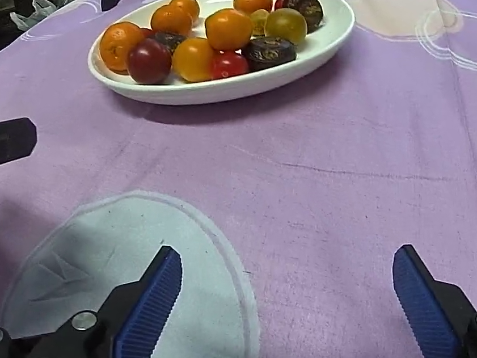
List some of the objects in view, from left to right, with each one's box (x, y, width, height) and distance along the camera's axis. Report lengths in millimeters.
red cherry tomato: [127, 39, 44, 45], 252 mm
red cherry tomato: [212, 52, 36, 27], 240 mm
green round fruit: [265, 8, 43, 37], 280 mm

